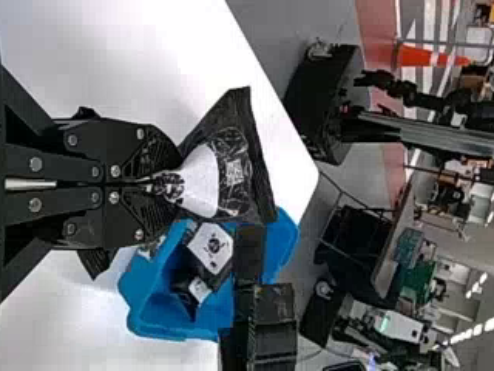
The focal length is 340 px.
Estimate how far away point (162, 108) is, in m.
0.417
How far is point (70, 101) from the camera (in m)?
0.325
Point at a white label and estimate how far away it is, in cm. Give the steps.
Position in the image: (212, 243)
Edge pixels: (199, 259), (226, 233)
Size in the image = √((226 − 199)² + (259 − 233)²) = 37 px
Real size ≈ 5.4 cm
Depth = focal length × real size ÷ size in the image = 340 × 5.4 ÷ 37 = 49.6 cm
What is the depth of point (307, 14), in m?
1.993
